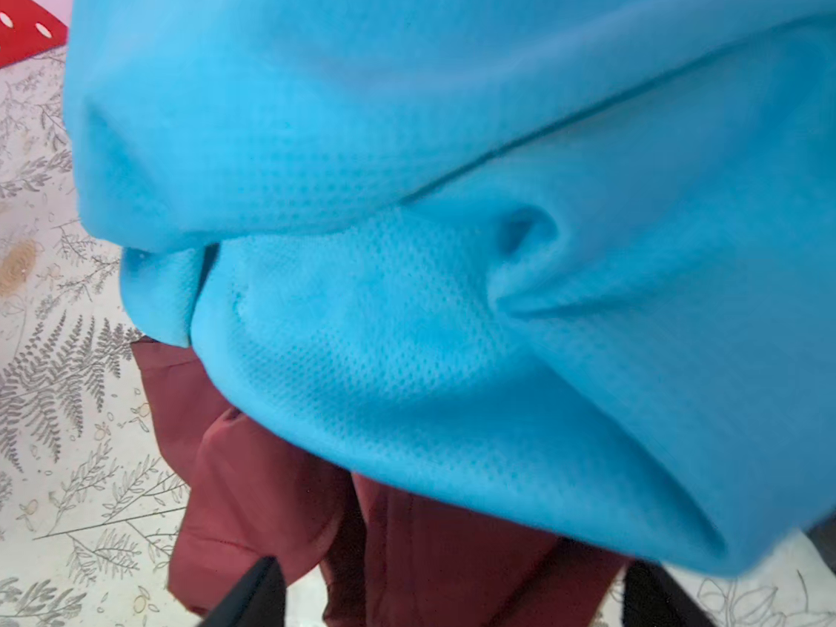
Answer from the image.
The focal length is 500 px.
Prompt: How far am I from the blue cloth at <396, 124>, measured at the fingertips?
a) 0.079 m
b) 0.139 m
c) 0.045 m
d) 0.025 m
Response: a) 0.079 m

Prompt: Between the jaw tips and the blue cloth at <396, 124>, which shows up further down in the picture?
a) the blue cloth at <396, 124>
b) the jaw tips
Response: b) the jaw tips

